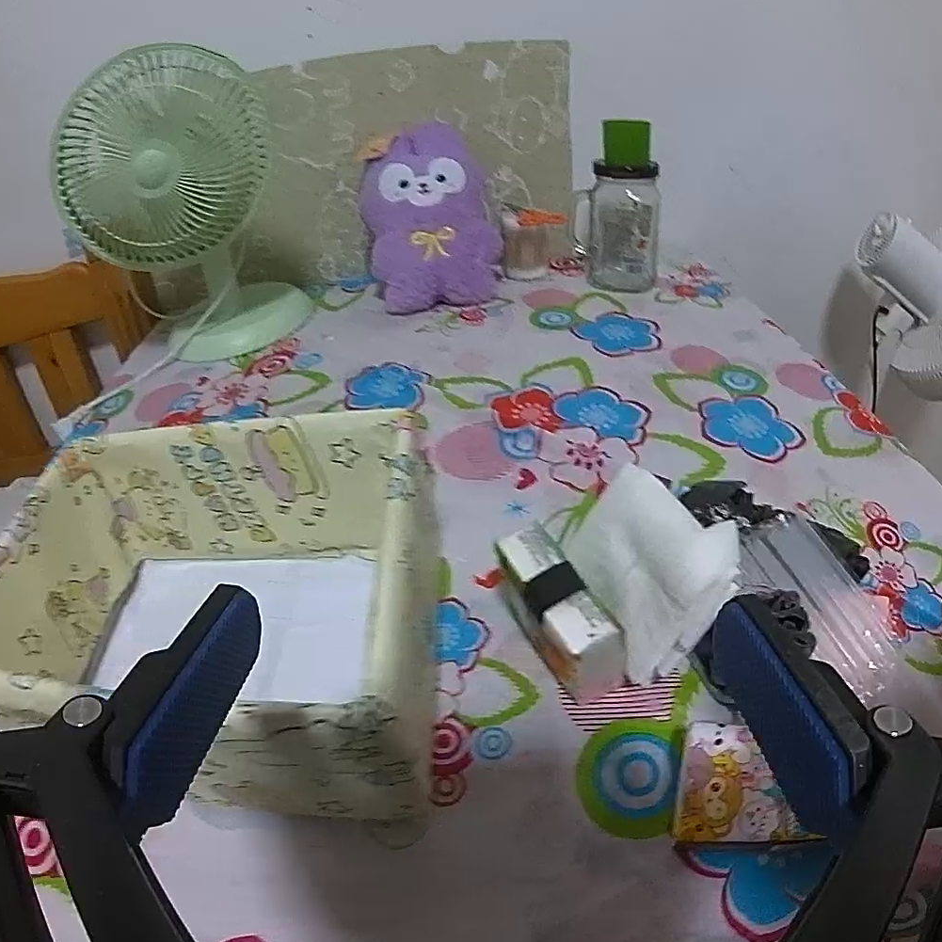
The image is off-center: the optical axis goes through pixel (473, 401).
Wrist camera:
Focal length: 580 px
Where would the green desk fan be in the camera's coordinate system (x right, y down, z forward)? Give x, y, z in millimetres.
-271, -240, 388
What are the coordinates, in millimetres, of the purple plush in a camera-centered frame with axes x right, y down, z forward?
-46, -184, 572
